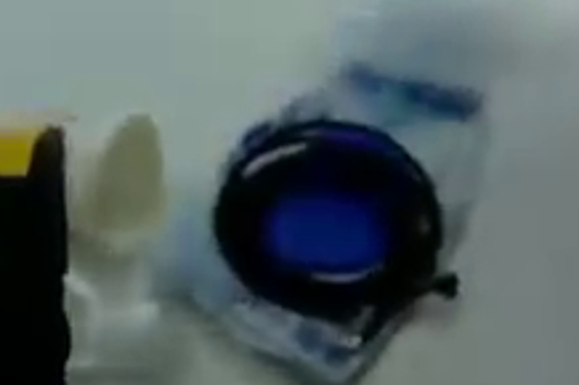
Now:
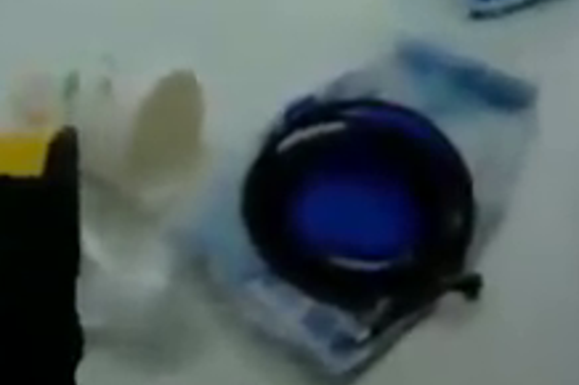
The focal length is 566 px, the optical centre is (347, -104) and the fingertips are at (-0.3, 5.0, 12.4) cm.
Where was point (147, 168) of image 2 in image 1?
[113, 214]
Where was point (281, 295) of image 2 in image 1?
[268, 315]
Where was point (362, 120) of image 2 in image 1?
[321, 140]
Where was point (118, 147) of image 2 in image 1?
[82, 193]
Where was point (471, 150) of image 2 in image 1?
[428, 158]
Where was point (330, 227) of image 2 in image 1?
[305, 244]
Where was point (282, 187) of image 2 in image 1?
[253, 211]
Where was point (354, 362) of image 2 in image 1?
[350, 369]
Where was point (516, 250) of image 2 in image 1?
[484, 250]
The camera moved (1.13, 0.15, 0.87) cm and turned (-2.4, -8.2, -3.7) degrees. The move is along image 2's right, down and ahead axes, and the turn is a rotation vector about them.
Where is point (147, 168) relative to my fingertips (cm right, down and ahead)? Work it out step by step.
Match in image 1: (113, 214)
Lens distortion: too large to triangulate
Estimated depth ~ 22.8 cm
Right of the camera ~ -9.2 cm
Down from the camera ~ 12.6 cm
Offset = (right, down, depth) - fingertips = (-9.2, 12.6, 22.8) - (-0.3, 5.0, 12.4) = (-8.9, 7.6, 10.4) cm
If I closed now, would that point be between the fingertips? no
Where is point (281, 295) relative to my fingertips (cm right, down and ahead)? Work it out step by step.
Match in image 1: (268, 315)
Lens distortion: too large to triangulate
Estimated depth ~ 19.4 cm
Right of the camera ~ -2.8 cm
Down from the camera ~ 16.9 cm
Offset = (right, down, depth) - fingertips = (-2.8, 16.9, 19.4) - (-0.3, 5.0, 12.4) = (-2.5, 11.9, 7.0) cm
If I closed now, would that point be between the fingertips? no
